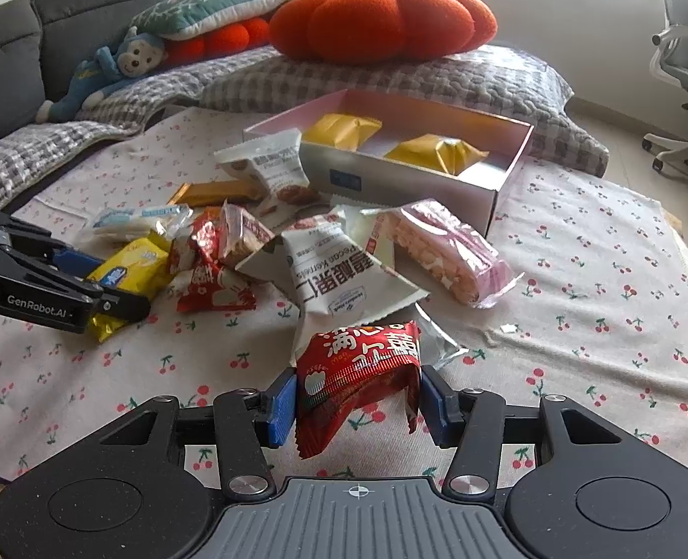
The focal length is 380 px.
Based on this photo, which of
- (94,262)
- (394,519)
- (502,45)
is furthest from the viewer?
(502,45)

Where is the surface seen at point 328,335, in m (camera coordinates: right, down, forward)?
(-0.005, 0.019, 0.128)

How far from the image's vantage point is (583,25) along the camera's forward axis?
1.41 metres

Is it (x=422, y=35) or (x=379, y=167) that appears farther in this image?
(x=422, y=35)

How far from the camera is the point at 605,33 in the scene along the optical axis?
135.9 cm

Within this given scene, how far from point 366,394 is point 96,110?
825mm

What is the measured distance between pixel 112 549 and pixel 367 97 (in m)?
0.51

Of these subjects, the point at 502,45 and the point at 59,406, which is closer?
the point at 59,406

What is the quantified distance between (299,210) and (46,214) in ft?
1.17

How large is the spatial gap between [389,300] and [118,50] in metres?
0.87

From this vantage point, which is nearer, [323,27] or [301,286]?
[301,286]

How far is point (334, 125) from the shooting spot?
354mm

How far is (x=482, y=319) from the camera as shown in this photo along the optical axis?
0.708 ft

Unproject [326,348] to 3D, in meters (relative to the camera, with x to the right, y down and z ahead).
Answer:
(-0.006, 0.023, 0.125)

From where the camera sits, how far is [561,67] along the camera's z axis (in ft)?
5.40

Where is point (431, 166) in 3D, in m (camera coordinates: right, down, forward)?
(0.069, -0.090, 0.287)

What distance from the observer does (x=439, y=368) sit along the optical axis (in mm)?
185

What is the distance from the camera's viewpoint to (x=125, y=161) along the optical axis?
1.534 ft

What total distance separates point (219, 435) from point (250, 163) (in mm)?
240

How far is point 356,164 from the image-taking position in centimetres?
29.8

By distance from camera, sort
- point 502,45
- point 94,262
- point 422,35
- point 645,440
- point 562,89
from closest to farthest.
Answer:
1. point 645,440
2. point 94,262
3. point 422,35
4. point 562,89
5. point 502,45

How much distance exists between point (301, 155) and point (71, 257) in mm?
212

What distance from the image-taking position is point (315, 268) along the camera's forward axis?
0.19 metres
